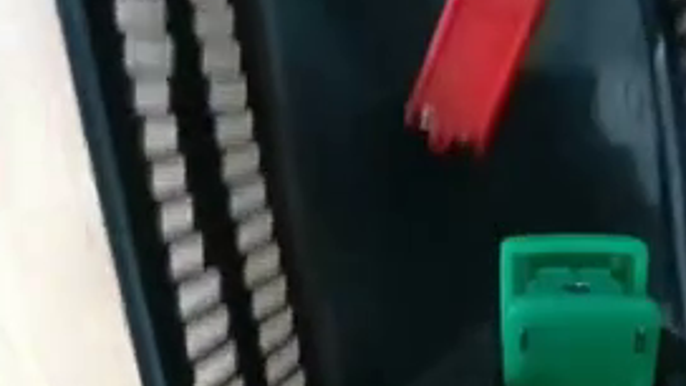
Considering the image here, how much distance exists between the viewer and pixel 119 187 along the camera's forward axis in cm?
13.3

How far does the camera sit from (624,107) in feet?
0.55

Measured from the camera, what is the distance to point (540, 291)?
90 millimetres

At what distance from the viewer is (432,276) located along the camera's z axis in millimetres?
177

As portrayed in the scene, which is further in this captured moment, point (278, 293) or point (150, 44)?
point (278, 293)

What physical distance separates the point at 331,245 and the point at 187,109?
0.150ft

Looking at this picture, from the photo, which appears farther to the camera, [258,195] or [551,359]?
[258,195]

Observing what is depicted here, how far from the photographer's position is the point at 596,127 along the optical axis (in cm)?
16.8

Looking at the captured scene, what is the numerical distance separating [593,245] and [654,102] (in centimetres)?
8.1

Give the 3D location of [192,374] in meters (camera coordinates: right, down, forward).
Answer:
(-0.024, 0.030, 0.139)

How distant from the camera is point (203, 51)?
16.0cm

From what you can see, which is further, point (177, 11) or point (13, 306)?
point (13, 306)

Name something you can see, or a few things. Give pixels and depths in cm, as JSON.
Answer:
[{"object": "small green stapler", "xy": [576, 372], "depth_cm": 8.4}, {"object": "red stapler", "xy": [477, 39], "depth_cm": 15.2}]

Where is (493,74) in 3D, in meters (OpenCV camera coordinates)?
(0.029, -0.022, 0.153)

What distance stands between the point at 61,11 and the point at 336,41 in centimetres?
6.0

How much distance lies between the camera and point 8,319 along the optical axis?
0.20 meters

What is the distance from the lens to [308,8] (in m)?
0.18

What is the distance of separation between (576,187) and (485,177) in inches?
0.77
